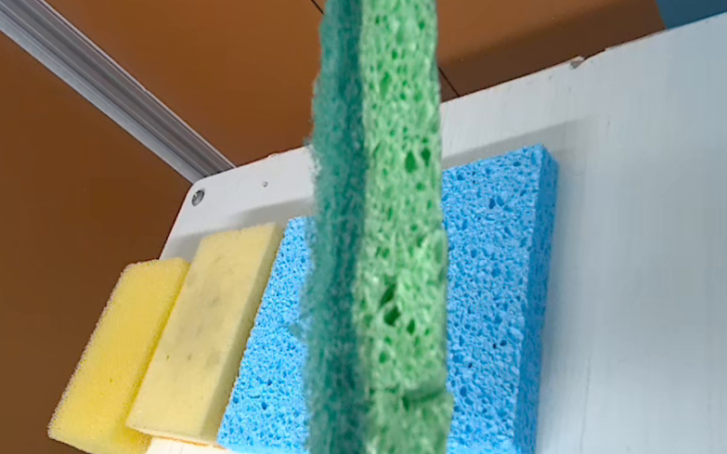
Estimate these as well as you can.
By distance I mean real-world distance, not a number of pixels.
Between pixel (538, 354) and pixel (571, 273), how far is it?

Estimated: 0.034m.

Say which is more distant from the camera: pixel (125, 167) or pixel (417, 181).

Pixel (125, 167), it's more distant.

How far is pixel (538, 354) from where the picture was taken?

Pixel (538, 354) sits about 0.227m away.

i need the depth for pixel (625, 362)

Maybe 0.209m.

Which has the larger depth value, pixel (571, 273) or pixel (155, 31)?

Pixel (155, 31) is further away.

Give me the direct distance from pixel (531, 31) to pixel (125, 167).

It's about 0.542m.

